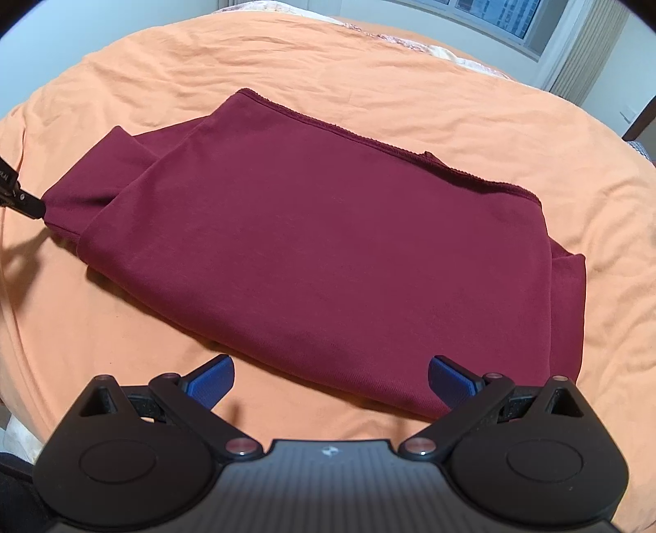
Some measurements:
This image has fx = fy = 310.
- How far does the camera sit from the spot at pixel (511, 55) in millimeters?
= 1482
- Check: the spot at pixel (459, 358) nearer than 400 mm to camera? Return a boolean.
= True
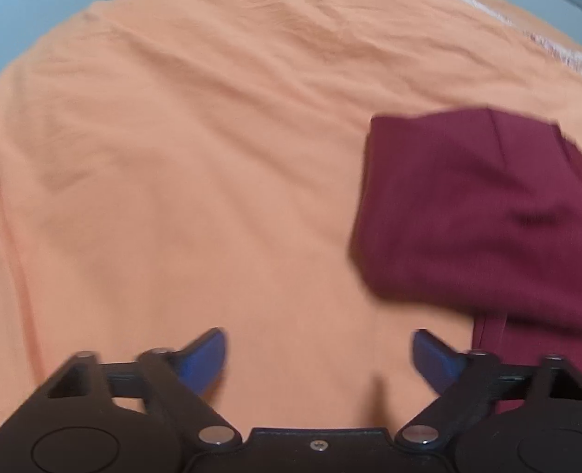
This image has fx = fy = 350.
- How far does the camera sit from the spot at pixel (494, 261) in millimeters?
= 200
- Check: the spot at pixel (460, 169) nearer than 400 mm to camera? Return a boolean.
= True
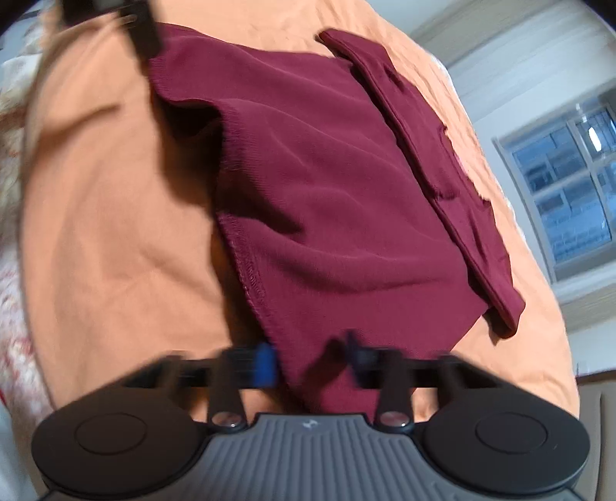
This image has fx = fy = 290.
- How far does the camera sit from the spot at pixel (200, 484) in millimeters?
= 37
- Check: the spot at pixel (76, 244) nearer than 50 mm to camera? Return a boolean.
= False
